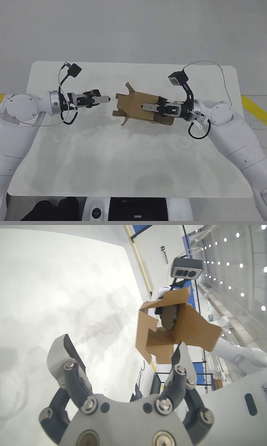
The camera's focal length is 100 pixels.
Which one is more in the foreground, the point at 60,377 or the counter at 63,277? point at 60,377
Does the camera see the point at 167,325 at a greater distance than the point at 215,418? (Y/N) N
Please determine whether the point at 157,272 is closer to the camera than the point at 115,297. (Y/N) N
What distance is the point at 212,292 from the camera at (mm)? 5200
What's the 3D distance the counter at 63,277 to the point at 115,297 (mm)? 216
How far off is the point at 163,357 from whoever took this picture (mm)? 197
